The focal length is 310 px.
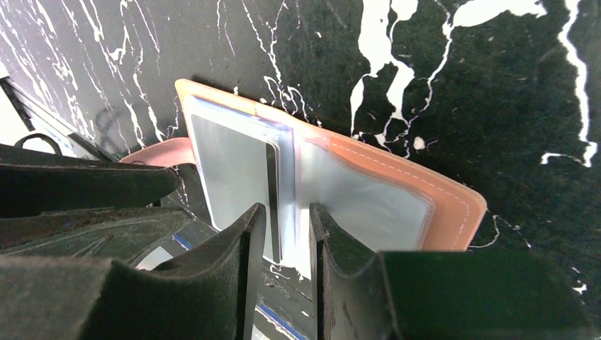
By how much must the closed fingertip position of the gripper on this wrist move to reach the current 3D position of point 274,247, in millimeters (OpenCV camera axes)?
(-7, 25, 25)

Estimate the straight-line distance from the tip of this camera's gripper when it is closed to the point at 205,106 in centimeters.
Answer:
6.6

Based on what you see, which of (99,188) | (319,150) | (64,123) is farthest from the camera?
(64,123)

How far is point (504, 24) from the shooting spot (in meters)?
0.074

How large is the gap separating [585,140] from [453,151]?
0.031 meters

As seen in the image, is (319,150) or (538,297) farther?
(319,150)

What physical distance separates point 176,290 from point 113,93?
9.98 inches

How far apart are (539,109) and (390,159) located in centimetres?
4.4

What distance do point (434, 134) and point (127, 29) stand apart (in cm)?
18.6

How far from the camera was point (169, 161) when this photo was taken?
0.200 meters

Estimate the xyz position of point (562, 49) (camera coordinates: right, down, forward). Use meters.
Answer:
(0.061, -0.029, 0.070)

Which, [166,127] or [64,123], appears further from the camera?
[64,123]

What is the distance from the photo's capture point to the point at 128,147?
28.7cm

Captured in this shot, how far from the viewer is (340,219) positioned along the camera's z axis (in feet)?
0.446

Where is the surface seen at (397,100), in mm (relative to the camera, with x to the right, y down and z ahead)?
(32, -24, 102)

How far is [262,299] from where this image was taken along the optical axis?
10.76 inches

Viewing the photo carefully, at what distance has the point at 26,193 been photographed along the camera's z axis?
13.0 centimetres

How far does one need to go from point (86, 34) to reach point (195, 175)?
13.1cm

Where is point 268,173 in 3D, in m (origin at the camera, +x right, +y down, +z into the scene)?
(-0.016, 0.000, 0.146)

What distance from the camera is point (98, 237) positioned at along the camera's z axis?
5.08 inches

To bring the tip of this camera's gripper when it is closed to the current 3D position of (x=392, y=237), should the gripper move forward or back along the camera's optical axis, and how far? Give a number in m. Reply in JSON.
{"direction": "back", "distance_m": 0.029}

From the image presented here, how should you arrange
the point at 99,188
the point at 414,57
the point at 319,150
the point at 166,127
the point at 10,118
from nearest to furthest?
1. the point at 414,57
2. the point at 319,150
3. the point at 99,188
4. the point at 166,127
5. the point at 10,118

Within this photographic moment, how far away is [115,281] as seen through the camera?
0.034 m

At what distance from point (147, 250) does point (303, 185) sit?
8.4cm

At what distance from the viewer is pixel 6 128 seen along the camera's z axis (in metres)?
0.520

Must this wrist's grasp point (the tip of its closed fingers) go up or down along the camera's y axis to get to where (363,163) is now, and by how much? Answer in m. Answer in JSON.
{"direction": "up", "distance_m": 0.021}

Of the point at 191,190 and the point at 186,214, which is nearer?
the point at 186,214
